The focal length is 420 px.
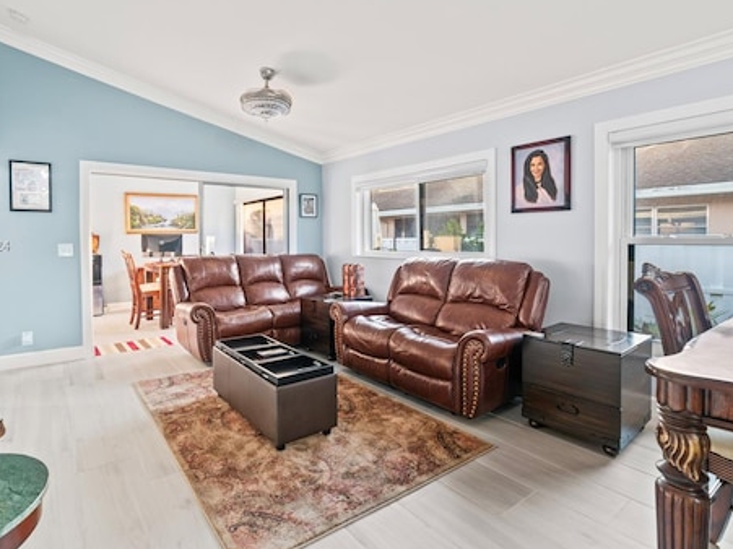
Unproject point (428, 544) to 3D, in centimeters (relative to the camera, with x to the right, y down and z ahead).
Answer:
(23, 106, 177)

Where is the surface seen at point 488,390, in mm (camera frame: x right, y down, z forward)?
(744, 723, 2817)

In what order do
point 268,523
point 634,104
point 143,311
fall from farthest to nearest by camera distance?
point 143,311
point 634,104
point 268,523

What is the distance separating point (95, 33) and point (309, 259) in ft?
10.3

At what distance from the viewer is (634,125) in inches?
121

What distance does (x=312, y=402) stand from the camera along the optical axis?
2.49 metres

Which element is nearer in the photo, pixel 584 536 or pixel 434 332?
pixel 584 536

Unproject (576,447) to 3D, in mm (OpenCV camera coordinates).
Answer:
(1155, 963, 2590)

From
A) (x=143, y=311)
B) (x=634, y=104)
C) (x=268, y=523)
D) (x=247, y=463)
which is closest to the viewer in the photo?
(x=268, y=523)

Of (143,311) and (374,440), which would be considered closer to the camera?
(374,440)

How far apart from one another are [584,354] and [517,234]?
1.48 metres

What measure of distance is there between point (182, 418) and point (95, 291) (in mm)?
4895

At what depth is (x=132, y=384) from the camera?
3.39 metres

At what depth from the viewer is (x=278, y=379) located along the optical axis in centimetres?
235

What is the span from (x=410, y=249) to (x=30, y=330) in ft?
13.1

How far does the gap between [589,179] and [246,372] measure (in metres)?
2.85

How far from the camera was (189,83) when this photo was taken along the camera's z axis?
4020 mm

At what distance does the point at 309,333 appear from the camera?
449 centimetres

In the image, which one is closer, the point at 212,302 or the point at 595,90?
the point at 595,90

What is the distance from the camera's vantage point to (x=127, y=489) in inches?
78.3

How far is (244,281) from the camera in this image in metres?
4.66

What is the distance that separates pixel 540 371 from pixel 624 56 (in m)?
2.15

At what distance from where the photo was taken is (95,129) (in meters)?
4.00
